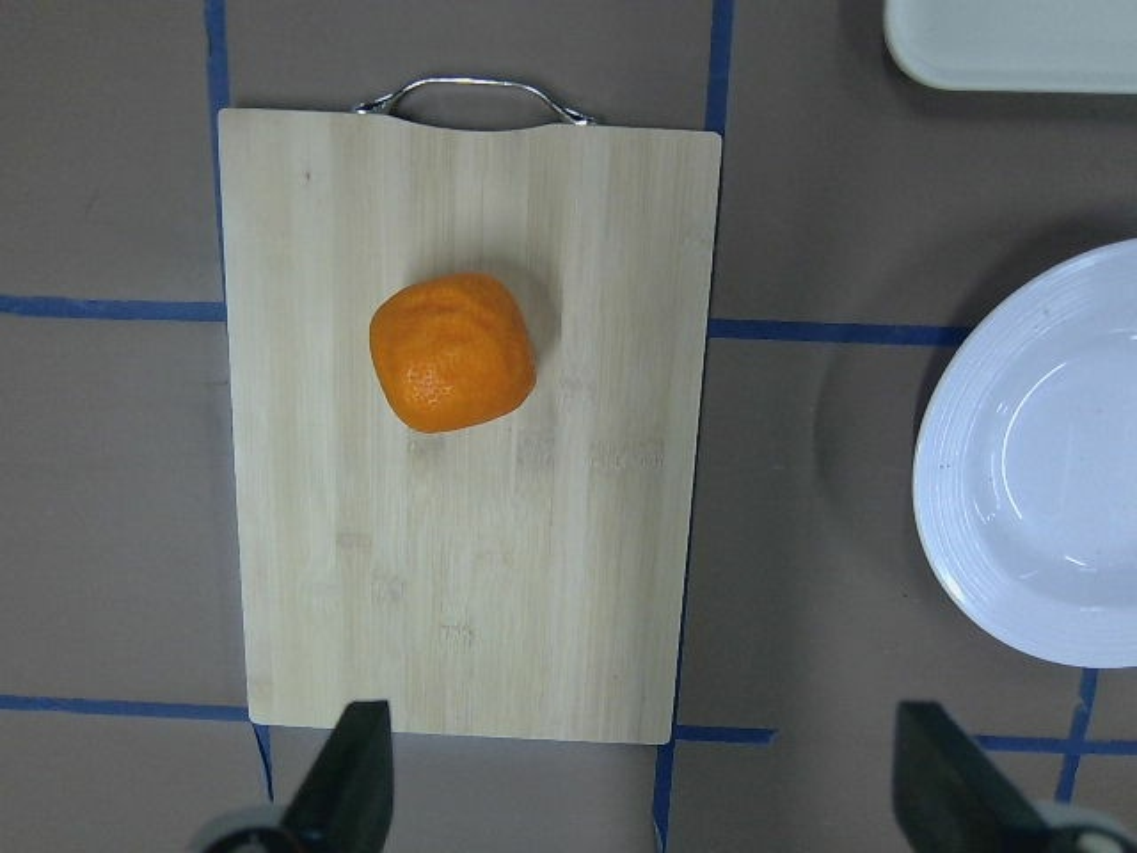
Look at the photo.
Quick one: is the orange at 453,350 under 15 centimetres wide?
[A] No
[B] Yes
B
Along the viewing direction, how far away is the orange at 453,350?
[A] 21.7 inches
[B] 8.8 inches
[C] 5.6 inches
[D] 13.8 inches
D
